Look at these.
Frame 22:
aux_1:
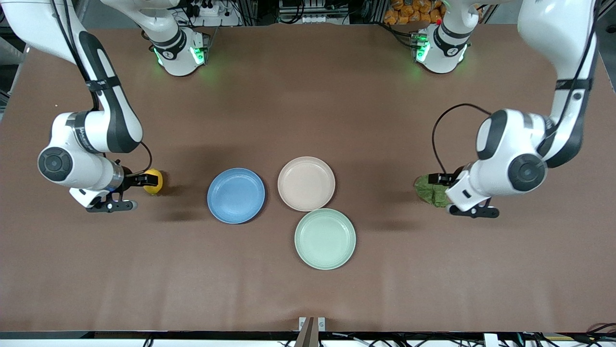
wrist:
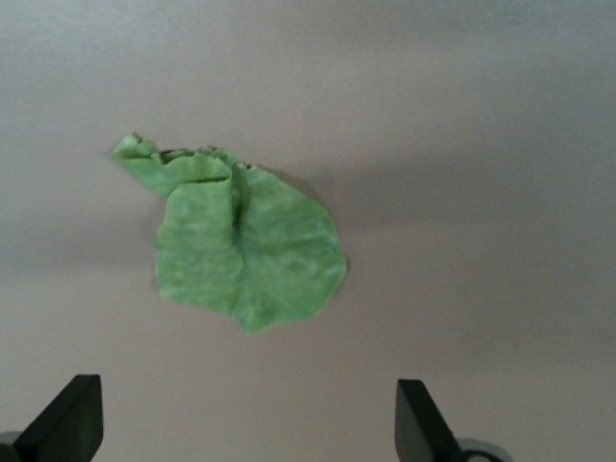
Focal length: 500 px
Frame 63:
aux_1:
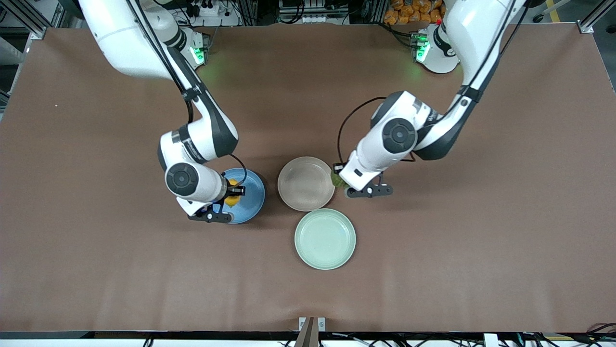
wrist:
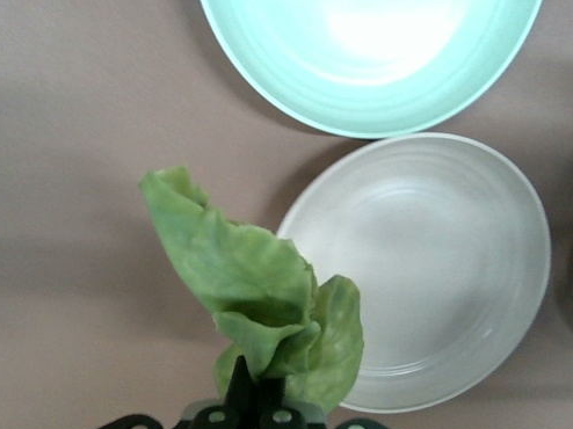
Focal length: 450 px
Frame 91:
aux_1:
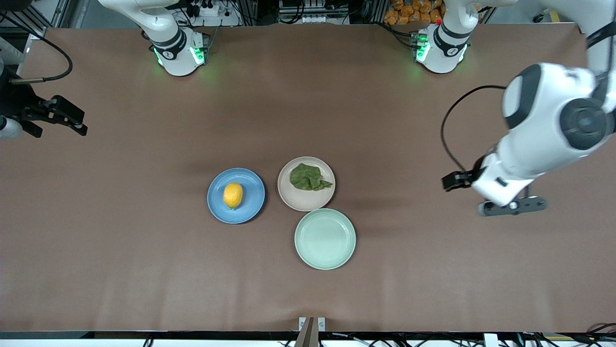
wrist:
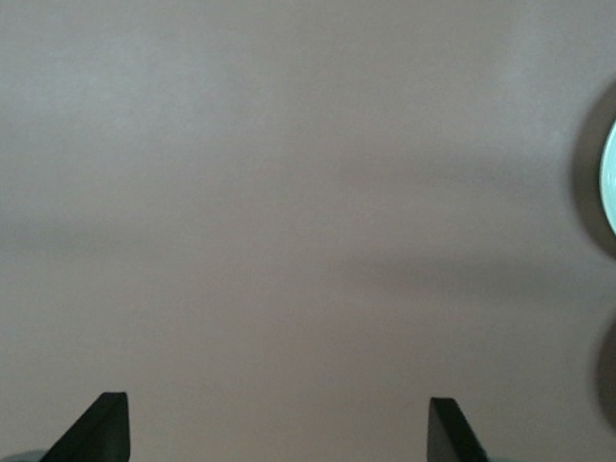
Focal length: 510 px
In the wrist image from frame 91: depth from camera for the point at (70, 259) 47.0cm or so.
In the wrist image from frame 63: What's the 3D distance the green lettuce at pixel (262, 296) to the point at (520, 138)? Best guess: 24.1cm.
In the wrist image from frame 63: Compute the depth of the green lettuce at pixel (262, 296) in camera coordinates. Somewhere near 15.3cm.
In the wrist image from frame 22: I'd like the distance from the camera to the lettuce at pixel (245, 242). 29.1cm.
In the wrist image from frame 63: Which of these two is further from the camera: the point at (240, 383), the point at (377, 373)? The point at (377, 373) is further.
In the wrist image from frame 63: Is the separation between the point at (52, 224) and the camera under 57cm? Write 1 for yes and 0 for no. 1
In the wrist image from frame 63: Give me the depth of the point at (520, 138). Somewhere near 30.6cm.
